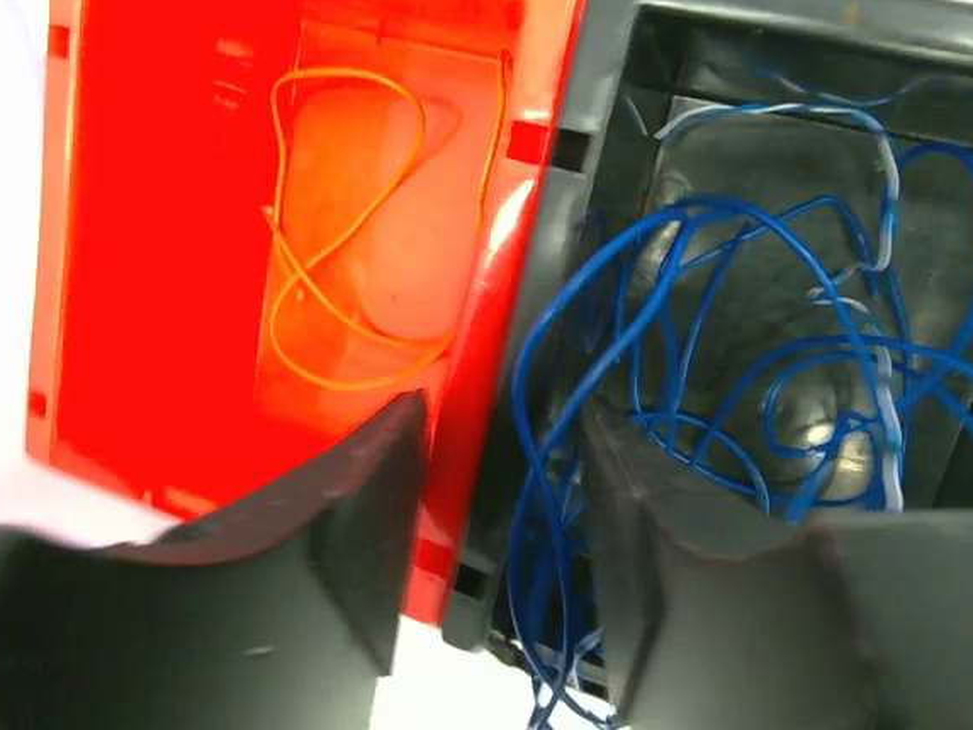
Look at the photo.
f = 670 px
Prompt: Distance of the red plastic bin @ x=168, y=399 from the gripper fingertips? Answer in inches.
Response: 4.4 inches.

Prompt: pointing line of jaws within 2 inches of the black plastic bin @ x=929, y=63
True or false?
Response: False.

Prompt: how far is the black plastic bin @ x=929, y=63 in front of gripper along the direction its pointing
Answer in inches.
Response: 0.6 inches.

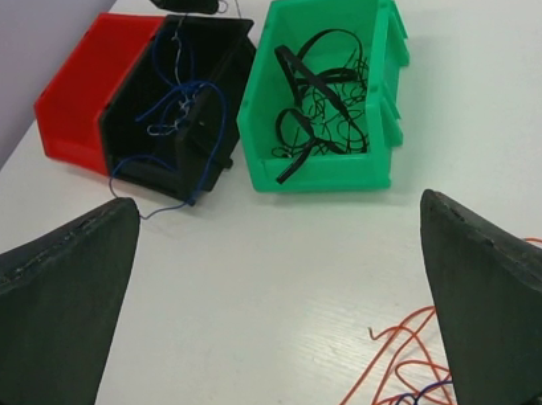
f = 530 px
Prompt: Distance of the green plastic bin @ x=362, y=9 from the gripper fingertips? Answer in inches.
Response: 14.2 inches.

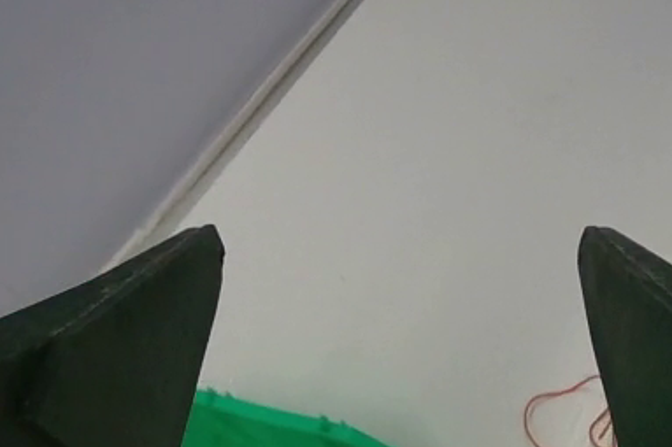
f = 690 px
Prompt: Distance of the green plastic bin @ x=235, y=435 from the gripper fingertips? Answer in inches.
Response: 15.8 inches.

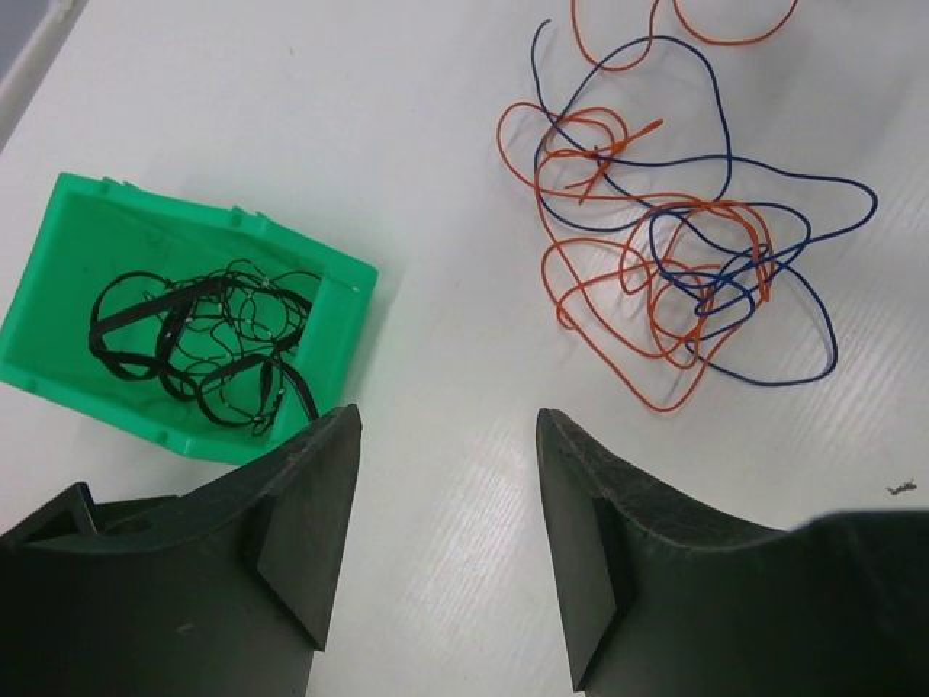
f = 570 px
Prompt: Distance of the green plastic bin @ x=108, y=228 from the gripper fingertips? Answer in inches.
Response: 11.4 inches.

